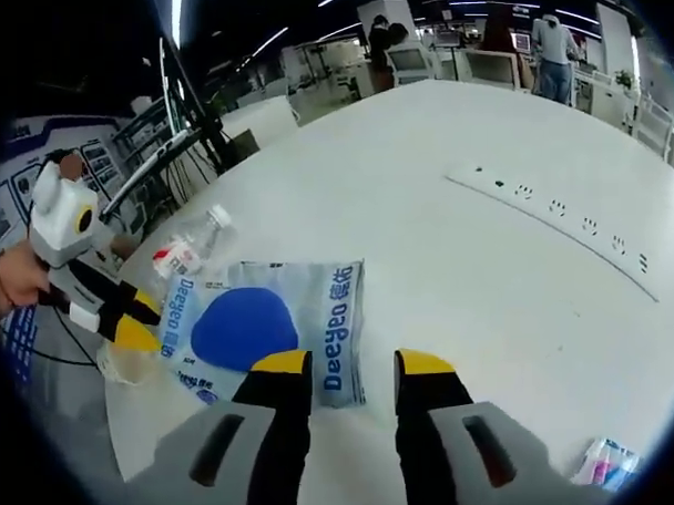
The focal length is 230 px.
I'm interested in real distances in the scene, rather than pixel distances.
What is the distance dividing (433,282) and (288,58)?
541.0cm

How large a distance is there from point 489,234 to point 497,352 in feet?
0.330

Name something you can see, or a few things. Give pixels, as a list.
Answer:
- power strip [563, 220]

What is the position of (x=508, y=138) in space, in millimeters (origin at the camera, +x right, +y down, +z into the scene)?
(258, -172, 253)

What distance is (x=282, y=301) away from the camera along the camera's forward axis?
17.5 cm

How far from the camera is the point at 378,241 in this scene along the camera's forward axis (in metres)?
0.199

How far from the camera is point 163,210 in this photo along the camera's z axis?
282.9cm

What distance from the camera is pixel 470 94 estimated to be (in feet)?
1.453

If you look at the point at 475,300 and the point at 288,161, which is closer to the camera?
the point at 475,300

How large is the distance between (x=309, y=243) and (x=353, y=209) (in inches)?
2.26

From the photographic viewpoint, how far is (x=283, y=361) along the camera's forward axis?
9.6cm

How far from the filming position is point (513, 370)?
96mm

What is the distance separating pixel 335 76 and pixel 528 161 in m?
4.810

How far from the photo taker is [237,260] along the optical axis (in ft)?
0.798

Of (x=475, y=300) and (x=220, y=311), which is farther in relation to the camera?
(x=220, y=311)

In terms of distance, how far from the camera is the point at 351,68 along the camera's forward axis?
319.7 cm

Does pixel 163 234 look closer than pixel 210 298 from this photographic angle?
No

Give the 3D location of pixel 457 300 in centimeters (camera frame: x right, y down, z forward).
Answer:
(8.1, 3.3, 14.1)
